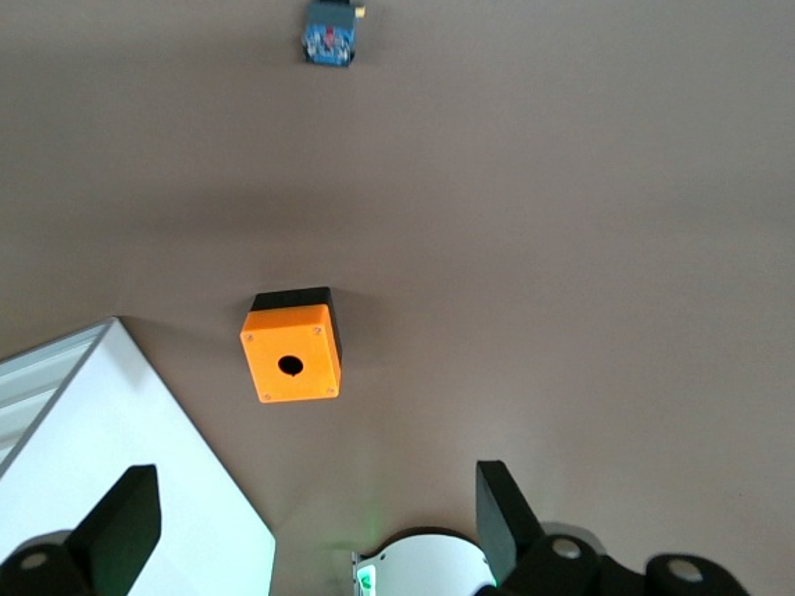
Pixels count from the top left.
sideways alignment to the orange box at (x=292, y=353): 38 mm to the left
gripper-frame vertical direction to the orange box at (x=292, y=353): down
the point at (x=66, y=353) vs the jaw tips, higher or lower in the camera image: higher
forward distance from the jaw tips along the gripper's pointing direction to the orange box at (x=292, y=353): 288 mm
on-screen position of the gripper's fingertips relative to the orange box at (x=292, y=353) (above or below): below
